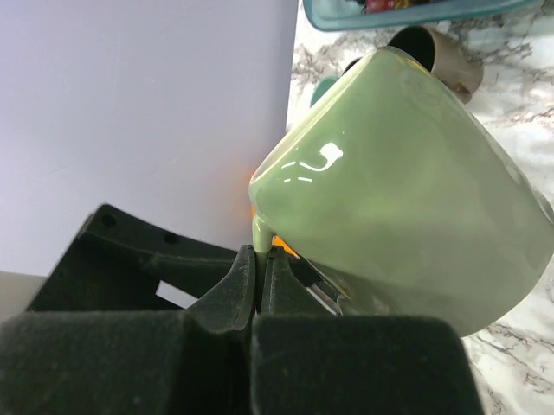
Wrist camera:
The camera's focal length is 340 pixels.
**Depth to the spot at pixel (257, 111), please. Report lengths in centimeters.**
68.2 cm.

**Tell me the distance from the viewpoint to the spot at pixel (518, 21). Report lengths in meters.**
0.300 m.

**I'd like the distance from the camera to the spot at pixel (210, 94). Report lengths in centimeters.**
63.0 cm.

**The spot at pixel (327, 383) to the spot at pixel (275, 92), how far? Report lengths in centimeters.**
70.3 cm.

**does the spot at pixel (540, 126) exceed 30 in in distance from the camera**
No.

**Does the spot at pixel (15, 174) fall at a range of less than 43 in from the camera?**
Yes.

